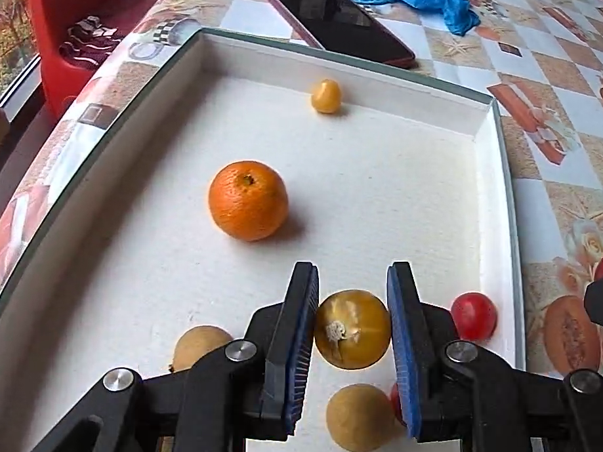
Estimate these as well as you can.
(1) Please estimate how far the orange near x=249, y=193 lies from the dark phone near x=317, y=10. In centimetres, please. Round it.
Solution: 24 centimeters
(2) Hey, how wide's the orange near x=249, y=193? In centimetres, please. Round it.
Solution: 4 centimeters
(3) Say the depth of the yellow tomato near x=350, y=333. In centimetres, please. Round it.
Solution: 11 centimeters
